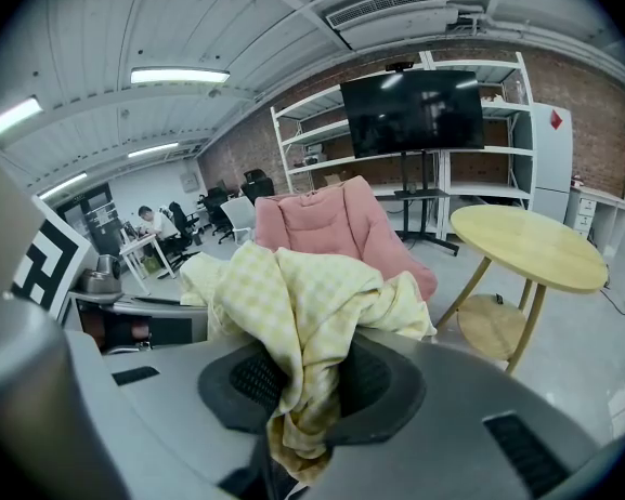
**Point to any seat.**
x=334, y=228

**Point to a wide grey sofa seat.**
The camera can't see the wide grey sofa seat from here.

